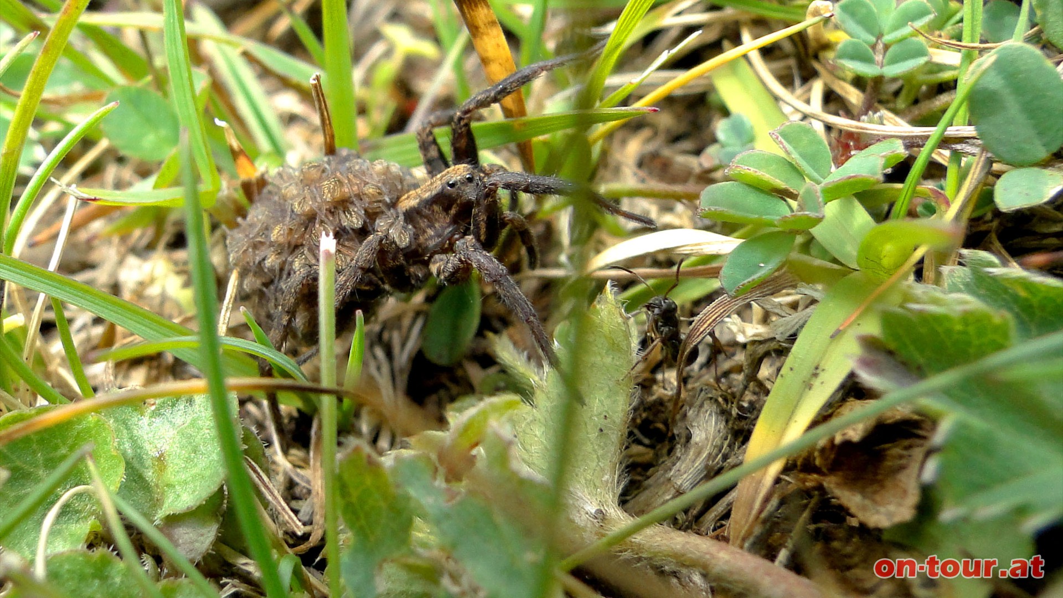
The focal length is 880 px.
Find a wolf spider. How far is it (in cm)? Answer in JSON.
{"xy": [391, 225], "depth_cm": 4.4}
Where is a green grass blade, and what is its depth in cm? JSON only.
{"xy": [494, 133], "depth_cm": 4.4}
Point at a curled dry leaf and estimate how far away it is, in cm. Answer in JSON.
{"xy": [665, 244], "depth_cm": 3.8}
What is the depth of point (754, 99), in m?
0.04
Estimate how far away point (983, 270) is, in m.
0.03
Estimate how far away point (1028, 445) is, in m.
0.03
